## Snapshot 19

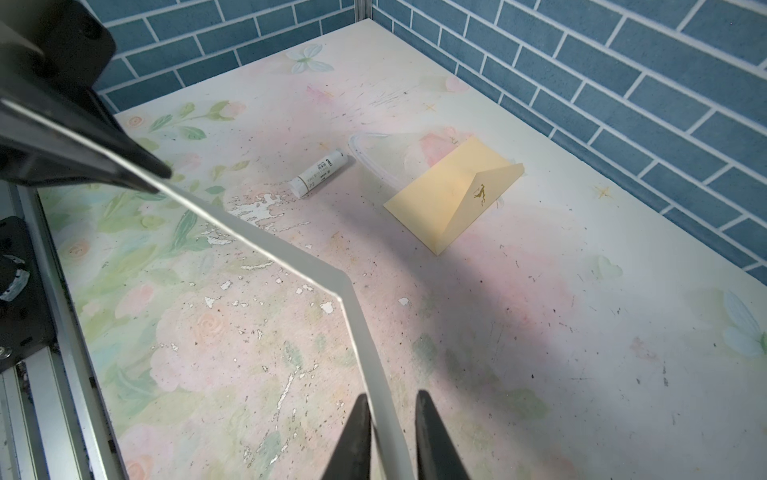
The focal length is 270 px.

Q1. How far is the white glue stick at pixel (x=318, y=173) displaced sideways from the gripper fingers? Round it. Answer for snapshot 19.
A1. Centering the tool tip on the white glue stick at pixel (x=318, y=173) calls for a sideways translation of 10 cm left.

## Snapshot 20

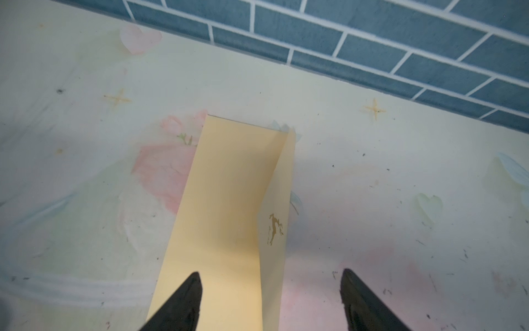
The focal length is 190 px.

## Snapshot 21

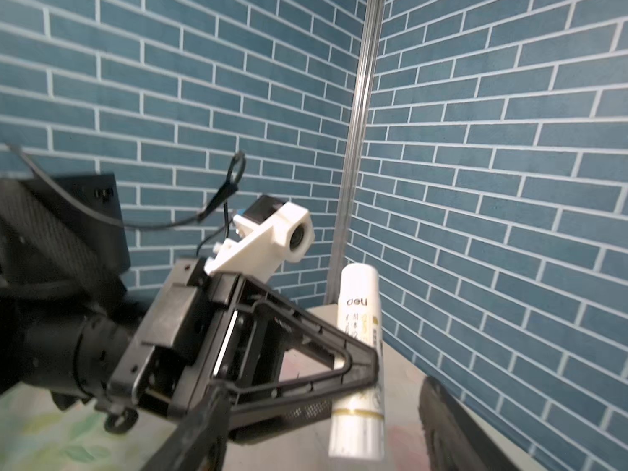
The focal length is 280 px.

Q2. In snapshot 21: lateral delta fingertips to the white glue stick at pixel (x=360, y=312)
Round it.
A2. The TCP must translate sideways to align with the white glue stick at pixel (x=360, y=312), by 2 cm right.

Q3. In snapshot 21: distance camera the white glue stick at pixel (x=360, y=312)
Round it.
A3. From where the picture was taken, the white glue stick at pixel (x=360, y=312) is about 15 cm away.

